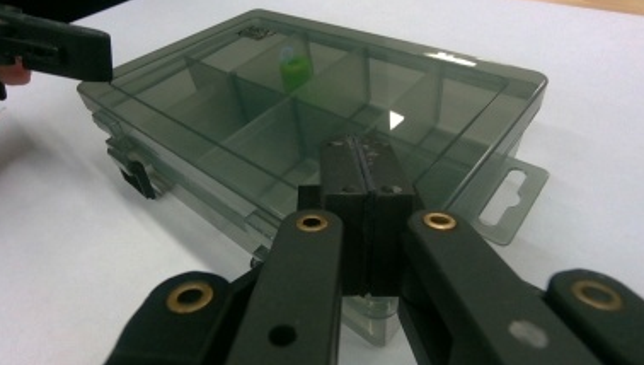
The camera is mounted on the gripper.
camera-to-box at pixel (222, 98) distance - 0.211 metres
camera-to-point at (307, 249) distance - 0.064 metres
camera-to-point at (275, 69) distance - 0.226 metres
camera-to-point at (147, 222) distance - 0.194 metres
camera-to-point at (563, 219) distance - 0.163 metres
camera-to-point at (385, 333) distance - 0.119 metres
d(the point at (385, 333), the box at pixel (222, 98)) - 0.154 metres
